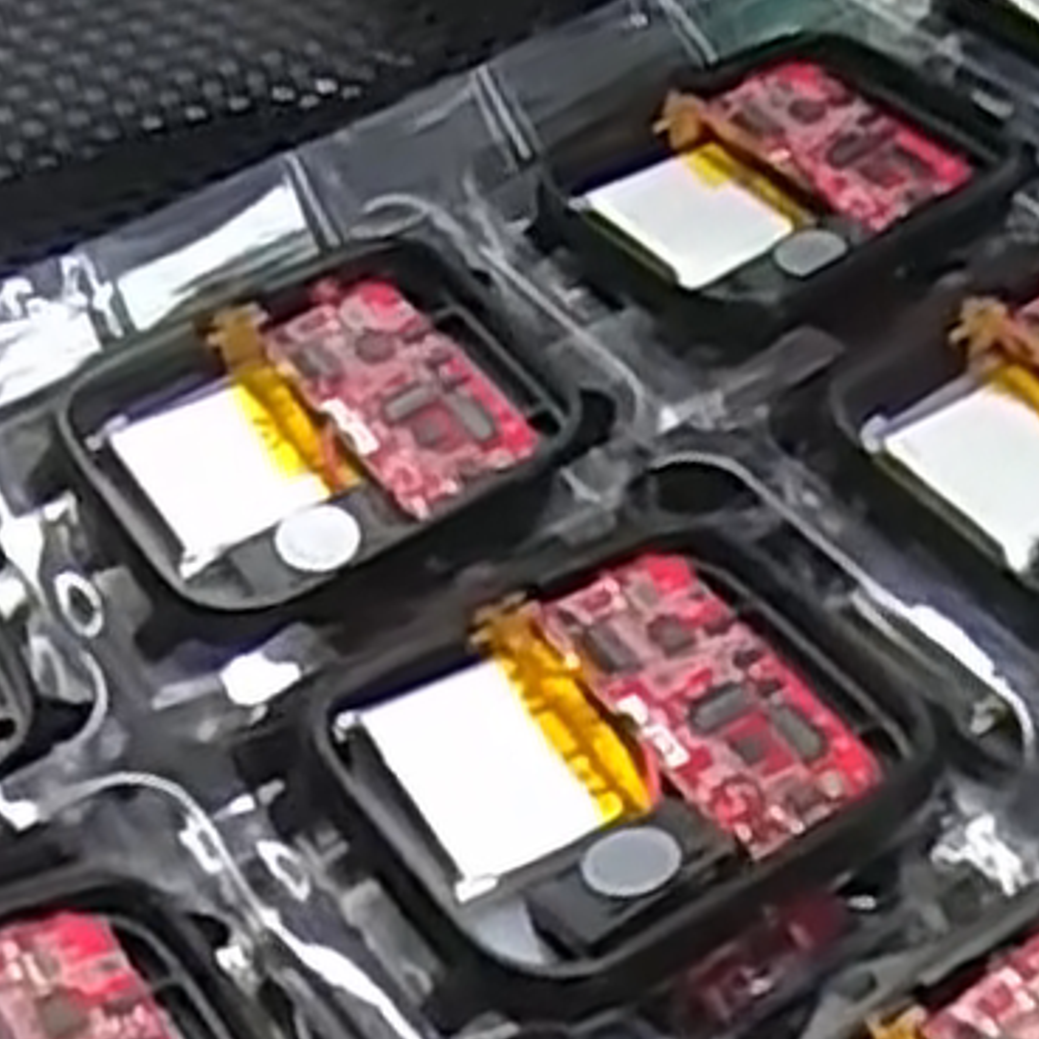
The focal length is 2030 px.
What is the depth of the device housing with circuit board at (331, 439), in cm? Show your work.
Endpoints: (103, 535), (535, 346)
True size ≈ 4.4 cm
Size in the image = √((535 - 103)² + (535 - 346)²) = 472 px
Depth = focal length · true size / size in the image = 2030 · 4.4 / 472 = 18.9 cm
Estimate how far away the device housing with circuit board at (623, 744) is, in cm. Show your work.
Endpoints: (398, 906), (857, 633)
True size ≈ 4.2 cm
Size in the image = √((857 - 398)² + (906 - 633)²) = 534 px
Depth = focal length · true size / size in the image = 2030 · 4.2 / 534 = 16.0 cm
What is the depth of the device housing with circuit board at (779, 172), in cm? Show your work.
Endpoints: (565, 268), (991, 114)
True size ≈ 4.7 cm
Size in the image = √((991 - 565)² + (268 - 114)²) = 453 px
Depth = focal length · true size / size in the image = 2030 · 4.7 / 453 = 21.1 cm
